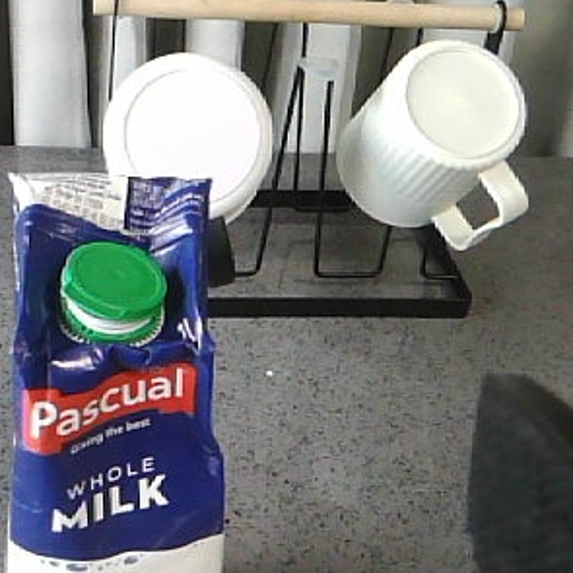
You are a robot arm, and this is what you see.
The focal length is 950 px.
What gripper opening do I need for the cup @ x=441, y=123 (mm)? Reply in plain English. From the image, the width of the cup @ x=441, y=123 is estimated at 100 mm.
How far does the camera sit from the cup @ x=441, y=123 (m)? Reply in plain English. The cup @ x=441, y=123 is at a depth of 0.493 m.
